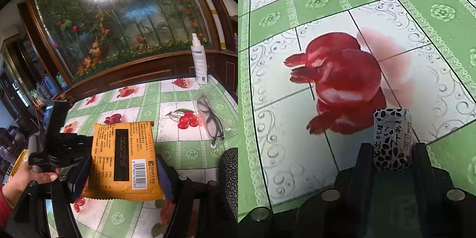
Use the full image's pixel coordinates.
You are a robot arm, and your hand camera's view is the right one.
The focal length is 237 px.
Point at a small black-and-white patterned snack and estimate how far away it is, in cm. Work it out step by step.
Location: (392, 135)
Endpoints: (392, 108), (392, 171)
Size in pixels = 171 - 108 = 63 px
Real size ≈ 3.3 cm
Distance = focal length · real size / size in pixels = 237 · 3.3 / 63 = 12.4 cm
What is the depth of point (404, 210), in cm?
11.1
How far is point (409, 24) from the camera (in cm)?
18.8
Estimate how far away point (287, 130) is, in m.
0.136
